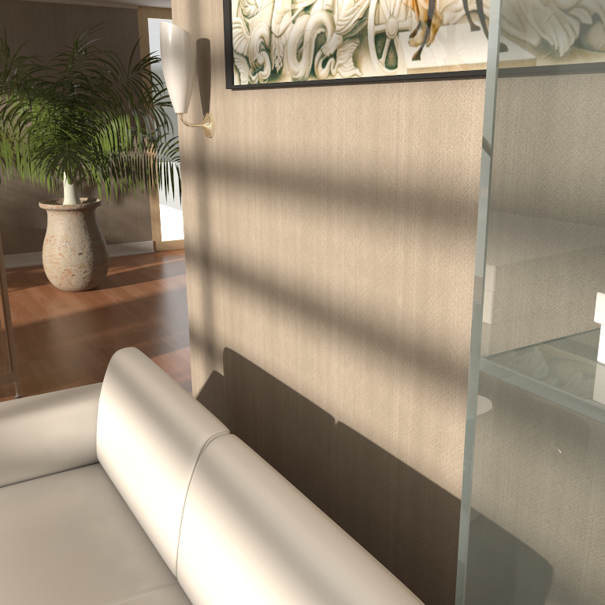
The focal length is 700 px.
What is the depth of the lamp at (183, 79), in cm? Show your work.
Edges: (179, 26), (206, 136)
Actual size ≈ 36.5 cm
Apparent size = √((206 - 179)² + (136 - 26)²) = 113 px
Depth = focal length · actual size / apparent size = 700 · 36.5 / 113 = 226.1 cm
